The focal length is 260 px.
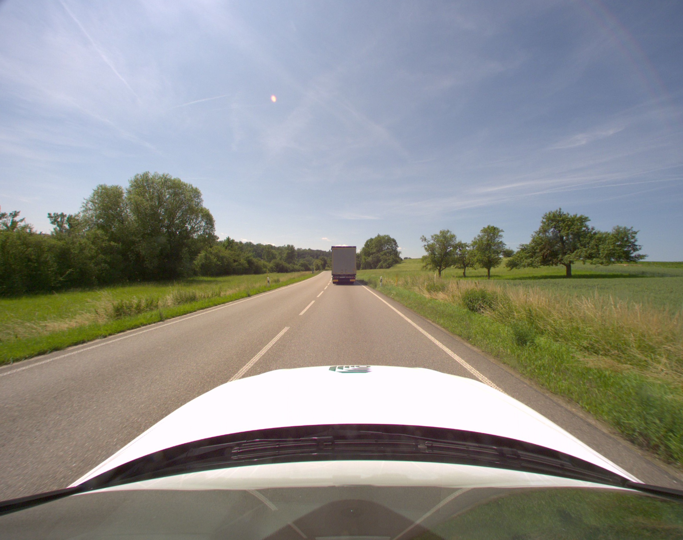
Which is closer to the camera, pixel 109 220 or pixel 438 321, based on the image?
pixel 438 321

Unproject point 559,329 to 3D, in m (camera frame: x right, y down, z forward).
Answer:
(4.30, 1.21, 5.17)

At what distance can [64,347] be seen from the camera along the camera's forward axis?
512 centimetres

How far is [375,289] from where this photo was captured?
20252 mm

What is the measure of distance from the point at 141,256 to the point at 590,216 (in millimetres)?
53762

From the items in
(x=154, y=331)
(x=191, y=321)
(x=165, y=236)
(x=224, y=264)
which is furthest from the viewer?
(x=224, y=264)

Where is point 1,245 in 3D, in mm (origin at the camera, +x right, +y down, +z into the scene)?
(-24344, -1618, 18042)

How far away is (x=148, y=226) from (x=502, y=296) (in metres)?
37.6

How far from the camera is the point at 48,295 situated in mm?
20225

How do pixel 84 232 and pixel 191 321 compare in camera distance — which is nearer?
pixel 191 321

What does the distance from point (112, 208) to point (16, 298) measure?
50.8 feet

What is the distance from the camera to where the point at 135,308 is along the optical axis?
9477mm

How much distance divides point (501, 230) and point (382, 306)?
2515 centimetres

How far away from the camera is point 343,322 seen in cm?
744

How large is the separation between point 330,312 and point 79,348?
247 inches

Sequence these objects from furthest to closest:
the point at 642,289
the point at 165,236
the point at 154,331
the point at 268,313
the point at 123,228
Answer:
the point at 165,236, the point at 123,228, the point at 642,289, the point at 268,313, the point at 154,331

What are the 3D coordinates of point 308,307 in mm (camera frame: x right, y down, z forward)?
(-1566, 1593, 10674)

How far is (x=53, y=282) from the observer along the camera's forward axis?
70.0 ft

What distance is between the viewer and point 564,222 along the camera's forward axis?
1110 inches

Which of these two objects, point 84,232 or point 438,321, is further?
point 84,232

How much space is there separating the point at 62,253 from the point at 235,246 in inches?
2172

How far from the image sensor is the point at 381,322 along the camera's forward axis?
742 centimetres

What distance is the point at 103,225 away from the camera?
97.7ft
